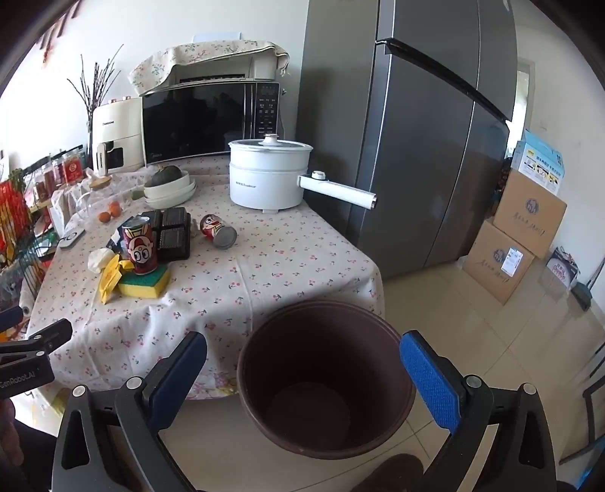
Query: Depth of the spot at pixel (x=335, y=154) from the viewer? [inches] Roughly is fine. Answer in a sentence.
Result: The distance between the lens and the spot at pixel (x=335, y=154) is 27 inches.
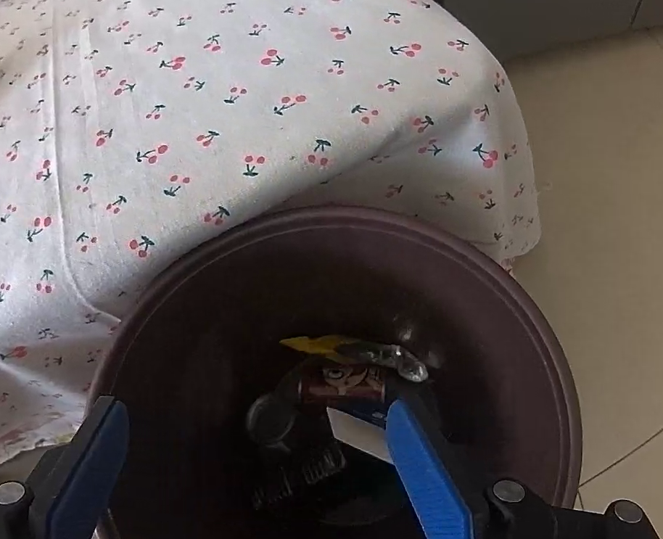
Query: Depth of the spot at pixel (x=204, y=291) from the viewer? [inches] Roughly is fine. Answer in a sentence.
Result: The distance between the lens and the spot at pixel (x=204, y=291) is 10 inches.
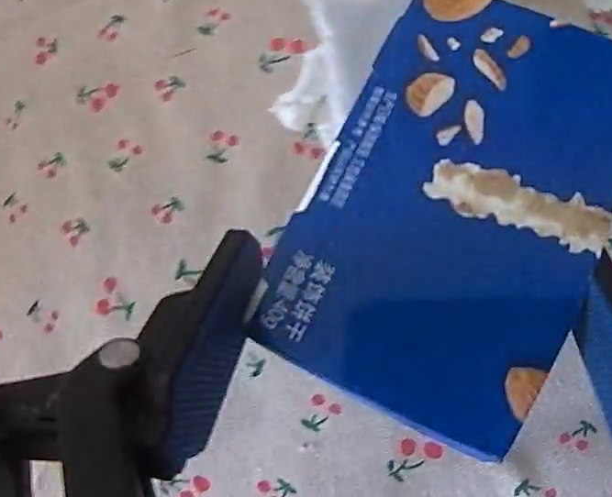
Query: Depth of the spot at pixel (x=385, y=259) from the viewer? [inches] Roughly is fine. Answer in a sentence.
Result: The distance between the lens and the spot at pixel (x=385, y=259) is 4 inches.
